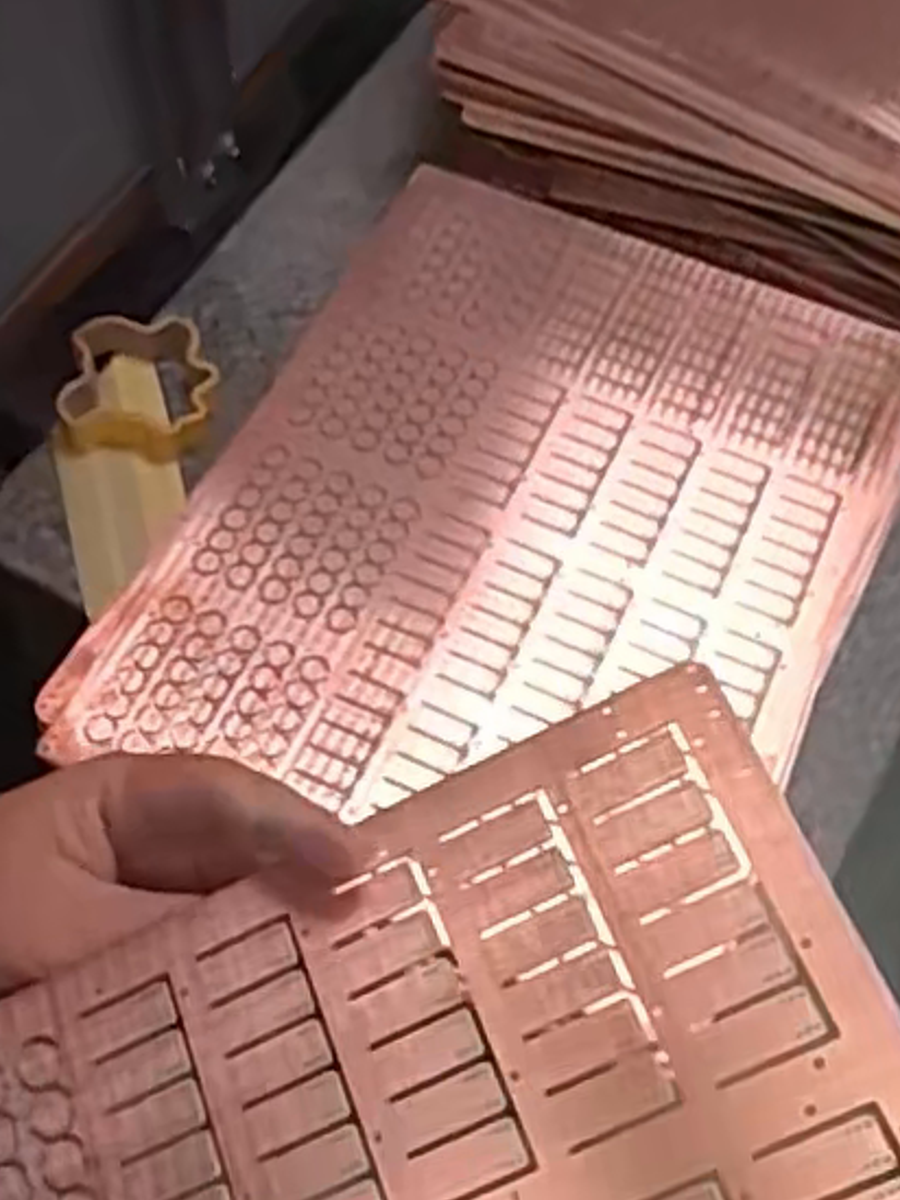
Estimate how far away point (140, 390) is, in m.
0.614
